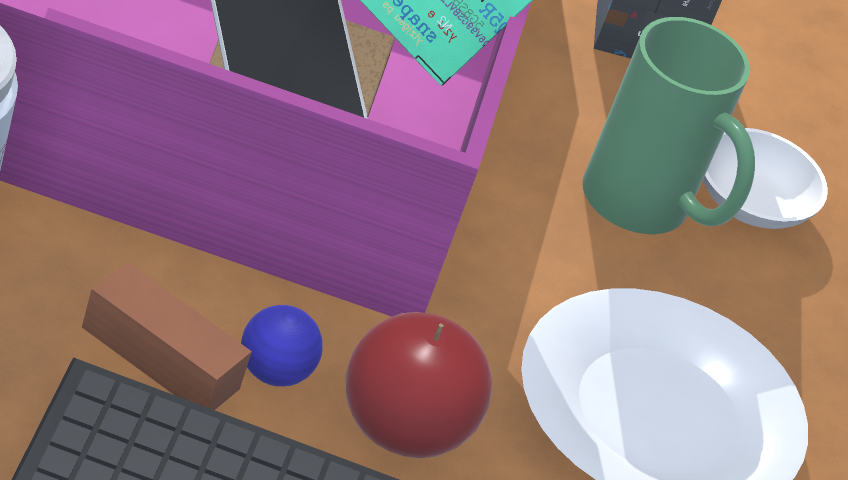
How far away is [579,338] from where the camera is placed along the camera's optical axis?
1.609 meters

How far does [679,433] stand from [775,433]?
0.054 m

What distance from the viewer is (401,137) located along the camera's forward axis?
152.0cm

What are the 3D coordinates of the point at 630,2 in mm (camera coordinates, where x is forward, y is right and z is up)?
(1784, 126, 145)

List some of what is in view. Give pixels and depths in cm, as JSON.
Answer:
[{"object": "ball", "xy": [282, 345], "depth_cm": 150.9}, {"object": "plate", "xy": [661, 391], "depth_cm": 160.5}]

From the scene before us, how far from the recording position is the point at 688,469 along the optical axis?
5.143 ft

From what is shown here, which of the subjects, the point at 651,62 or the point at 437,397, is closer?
the point at 437,397

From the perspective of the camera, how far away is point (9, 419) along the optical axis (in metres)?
1.474

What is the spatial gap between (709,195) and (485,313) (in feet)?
0.638

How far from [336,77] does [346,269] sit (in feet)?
0.375

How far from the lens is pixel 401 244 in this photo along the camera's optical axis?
1563 mm

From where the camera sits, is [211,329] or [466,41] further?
[466,41]

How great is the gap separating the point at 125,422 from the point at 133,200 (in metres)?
0.160

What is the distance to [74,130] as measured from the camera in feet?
5.117

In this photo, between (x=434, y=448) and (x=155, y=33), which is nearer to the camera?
(x=434, y=448)

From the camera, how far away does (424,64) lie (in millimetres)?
1614

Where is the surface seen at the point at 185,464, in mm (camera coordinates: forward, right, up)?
(1464, -119, -112)

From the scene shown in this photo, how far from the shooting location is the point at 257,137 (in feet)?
5.038
